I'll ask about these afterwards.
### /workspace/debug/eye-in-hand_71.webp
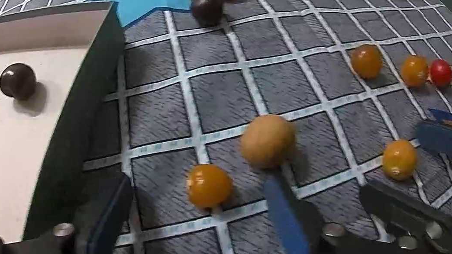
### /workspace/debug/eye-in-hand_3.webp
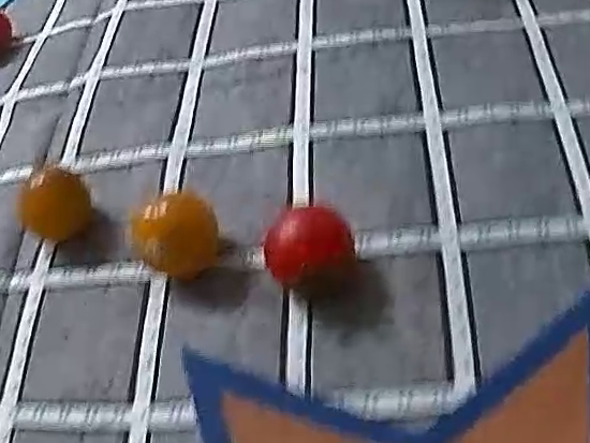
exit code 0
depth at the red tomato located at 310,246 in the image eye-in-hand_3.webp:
154 mm
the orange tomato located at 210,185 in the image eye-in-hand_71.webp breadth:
21 mm
